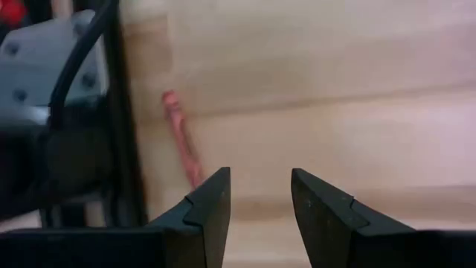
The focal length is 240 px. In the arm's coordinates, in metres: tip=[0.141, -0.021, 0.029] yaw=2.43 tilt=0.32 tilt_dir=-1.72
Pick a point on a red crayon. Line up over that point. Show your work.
Red crayon: pixel (182, 141)
Where the gripper would land: (268, 160)
Gap right in the image ≈ -0.057 m
Gap up in the image ≈ 0.011 m
Image right, in the arm's axes = (cos(yaw), sin(yaw)) = (cos(2.43), sin(2.43)) = (-0.757, 0.653)
Image up, in the arm's axes = (-sin(yaw), cos(yaw)) = (-0.653, -0.757)
Move = gap right · image right + gap up · image up = -0.057 · (-0.757, 0.653) + 0.011 · (-0.653, -0.757) = (0.036, -0.046) m
New position = tip + move = (0.141, -0.021) + (0.036, -0.046) = (0.177, -0.067) m
Length of the move = √(0.036² + (-0.046)²) = 0.058 m
Lined up to begin with (within 0.02 m)? 0.058 ≥ 0.02, so no
